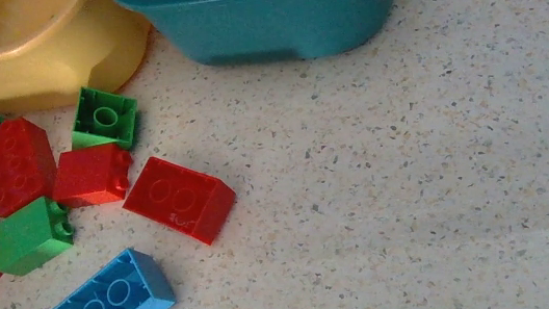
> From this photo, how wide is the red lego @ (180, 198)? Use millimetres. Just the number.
31
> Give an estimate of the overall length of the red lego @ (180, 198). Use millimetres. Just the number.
52
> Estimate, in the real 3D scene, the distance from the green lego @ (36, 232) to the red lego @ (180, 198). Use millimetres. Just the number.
97
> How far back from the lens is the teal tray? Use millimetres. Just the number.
196
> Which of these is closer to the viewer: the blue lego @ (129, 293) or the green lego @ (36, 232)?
blue lego
